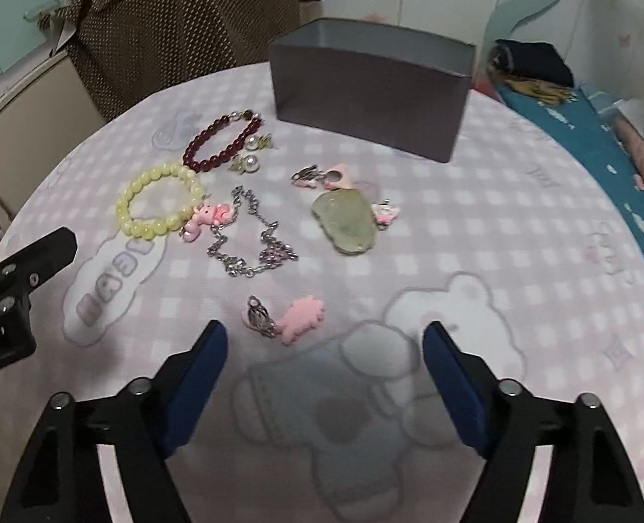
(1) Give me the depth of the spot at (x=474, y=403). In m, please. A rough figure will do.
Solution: The depth is 0.07 metres.
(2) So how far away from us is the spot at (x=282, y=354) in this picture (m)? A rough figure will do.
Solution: 0.13 metres, roughly.
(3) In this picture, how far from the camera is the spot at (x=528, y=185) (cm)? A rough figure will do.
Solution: That's 19 centimetres.
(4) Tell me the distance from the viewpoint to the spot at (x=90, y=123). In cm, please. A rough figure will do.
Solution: About 64 centimetres from the camera.
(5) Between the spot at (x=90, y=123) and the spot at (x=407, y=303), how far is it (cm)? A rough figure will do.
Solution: approx 95 centimetres
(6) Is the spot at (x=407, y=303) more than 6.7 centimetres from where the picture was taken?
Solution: Yes
